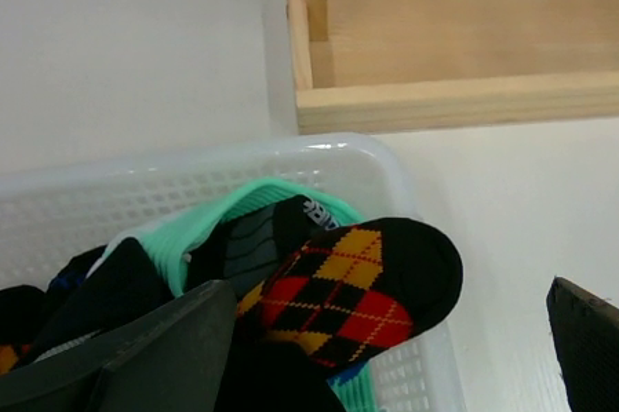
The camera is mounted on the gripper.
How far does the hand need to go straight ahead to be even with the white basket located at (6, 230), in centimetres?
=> Estimated 12.5 cm.
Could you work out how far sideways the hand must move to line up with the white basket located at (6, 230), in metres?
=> 0.234 m left, roughly.
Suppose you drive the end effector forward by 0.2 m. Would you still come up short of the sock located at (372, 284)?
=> no
